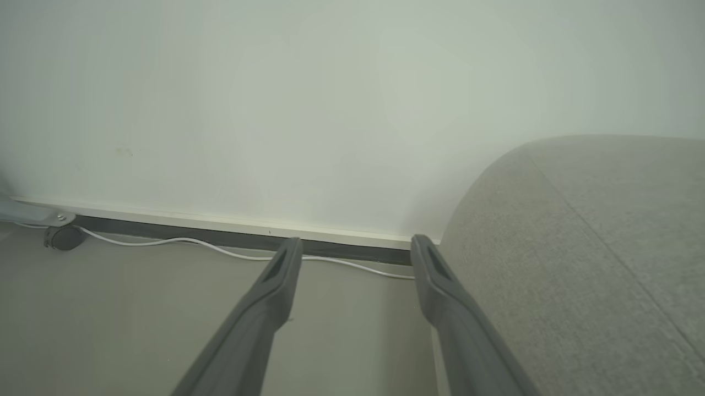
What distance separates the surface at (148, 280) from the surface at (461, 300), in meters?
0.626 m.
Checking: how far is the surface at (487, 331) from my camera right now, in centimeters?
6.7 cm.
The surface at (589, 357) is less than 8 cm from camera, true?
No.
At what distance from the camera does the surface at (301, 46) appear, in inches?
13.9 in.
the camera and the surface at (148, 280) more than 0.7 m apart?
No.
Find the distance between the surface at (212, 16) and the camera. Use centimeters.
34.2 cm.
